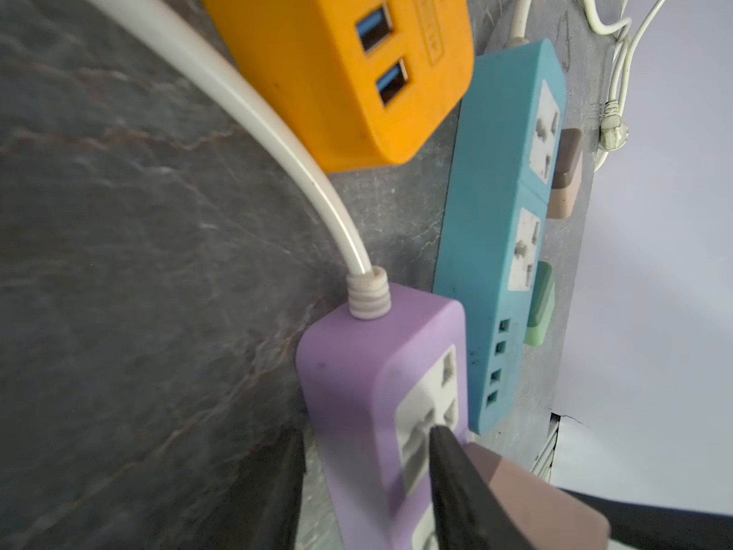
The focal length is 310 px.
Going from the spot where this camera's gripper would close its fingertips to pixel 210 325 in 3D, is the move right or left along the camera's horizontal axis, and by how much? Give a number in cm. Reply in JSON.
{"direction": "left", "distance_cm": 3.5}

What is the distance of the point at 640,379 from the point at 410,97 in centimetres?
57.9

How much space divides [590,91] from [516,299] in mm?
321

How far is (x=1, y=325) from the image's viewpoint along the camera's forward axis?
0.049 m

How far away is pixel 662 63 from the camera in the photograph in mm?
408

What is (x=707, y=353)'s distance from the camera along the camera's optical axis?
417 mm

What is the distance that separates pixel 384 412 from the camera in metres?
0.079

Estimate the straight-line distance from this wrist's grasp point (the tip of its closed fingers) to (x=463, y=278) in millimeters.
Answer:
79

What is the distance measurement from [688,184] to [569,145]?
0.346 m

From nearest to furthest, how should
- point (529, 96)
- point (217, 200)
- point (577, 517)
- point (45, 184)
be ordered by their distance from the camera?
1. point (45, 184)
2. point (217, 200)
3. point (577, 517)
4. point (529, 96)

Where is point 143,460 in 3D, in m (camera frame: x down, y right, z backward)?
(0.038, -0.049, -0.068)

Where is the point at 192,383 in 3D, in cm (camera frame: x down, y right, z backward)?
(2.4, -4.1, -7.3)

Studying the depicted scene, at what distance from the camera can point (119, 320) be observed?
60mm

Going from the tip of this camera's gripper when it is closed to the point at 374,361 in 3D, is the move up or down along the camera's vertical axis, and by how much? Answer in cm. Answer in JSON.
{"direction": "up", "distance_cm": 2.9}

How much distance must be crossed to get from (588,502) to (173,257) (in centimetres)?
15.1

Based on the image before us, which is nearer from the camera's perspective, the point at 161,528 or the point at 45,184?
the point at 45,184

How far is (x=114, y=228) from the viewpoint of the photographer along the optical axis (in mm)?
57

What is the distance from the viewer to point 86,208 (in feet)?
0.178

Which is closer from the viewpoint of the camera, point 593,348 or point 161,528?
point 161,528

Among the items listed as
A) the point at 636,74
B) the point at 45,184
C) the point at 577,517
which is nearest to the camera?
the point at 45,184

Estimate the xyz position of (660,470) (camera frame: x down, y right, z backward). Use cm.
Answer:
(26.8, 43.1, -46.6)

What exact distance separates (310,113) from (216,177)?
25mm

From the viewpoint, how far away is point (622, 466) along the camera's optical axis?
491 millimetres

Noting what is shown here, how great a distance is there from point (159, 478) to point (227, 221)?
5.8cm

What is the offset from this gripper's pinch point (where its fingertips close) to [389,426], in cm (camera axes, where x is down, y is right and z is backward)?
(-1.2, 0.9, 1.3)

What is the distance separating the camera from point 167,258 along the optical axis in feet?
0.212

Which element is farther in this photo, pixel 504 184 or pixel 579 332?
pixel 579 332
